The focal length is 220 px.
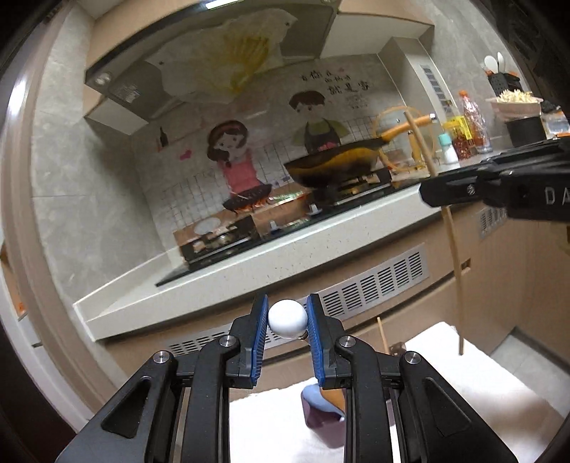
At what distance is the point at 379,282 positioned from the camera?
1.263ft

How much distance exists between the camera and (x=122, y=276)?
55.2cm

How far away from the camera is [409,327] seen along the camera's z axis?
412 millimetres

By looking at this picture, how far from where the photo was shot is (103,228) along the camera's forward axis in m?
0.523

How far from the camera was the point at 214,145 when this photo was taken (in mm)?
847

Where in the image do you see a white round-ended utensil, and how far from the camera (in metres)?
(288, 317), 0.104 metres

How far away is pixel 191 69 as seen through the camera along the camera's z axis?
0.553 m

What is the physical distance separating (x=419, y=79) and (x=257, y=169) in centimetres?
89.5

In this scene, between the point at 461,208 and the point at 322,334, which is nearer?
the point at 322,334

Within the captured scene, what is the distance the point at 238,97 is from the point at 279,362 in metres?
1.001

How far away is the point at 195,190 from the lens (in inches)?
34.41

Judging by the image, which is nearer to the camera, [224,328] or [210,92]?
[224,328]

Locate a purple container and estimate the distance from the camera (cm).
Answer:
[322, 409], 26.4 cm

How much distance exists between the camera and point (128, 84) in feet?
1.569

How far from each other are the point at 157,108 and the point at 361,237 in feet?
3.259

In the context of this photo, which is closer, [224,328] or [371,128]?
[224,328]

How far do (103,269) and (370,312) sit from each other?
28.10 inches

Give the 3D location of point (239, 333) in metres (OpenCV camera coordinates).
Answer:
(-0.020, 0.040, 0.088)

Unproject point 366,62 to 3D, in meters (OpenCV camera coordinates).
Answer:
(0.420, -0.937, 0.809)
